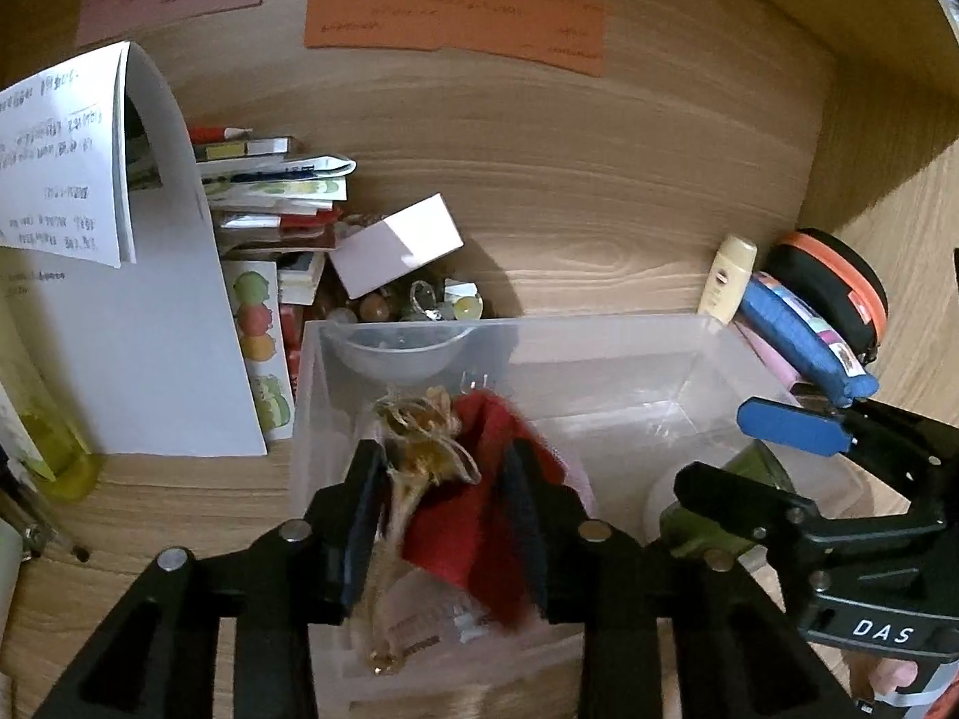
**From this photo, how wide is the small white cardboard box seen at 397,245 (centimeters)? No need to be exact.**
3 centimeters

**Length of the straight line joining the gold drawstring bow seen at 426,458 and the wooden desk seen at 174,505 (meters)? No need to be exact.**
0.17 meters

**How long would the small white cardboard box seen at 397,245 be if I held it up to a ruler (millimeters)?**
71 millimeters

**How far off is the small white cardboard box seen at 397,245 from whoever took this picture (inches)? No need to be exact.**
9 inches

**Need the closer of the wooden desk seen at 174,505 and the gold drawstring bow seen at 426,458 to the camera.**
the gold drawstring bow

